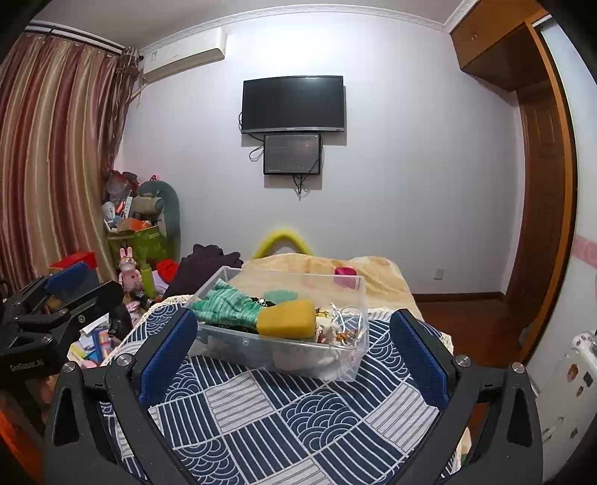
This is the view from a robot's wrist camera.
Depth to the yellow sponge, please. No need to be exact. Answer: Approx. 24 cm
What's the camera depth reading for point (464, 170)? No need to be exact. Answer: Approx. 135 cm
What's the camera's distance to the beige blanket? No need to be exact. Answer: Approx. 85 cm
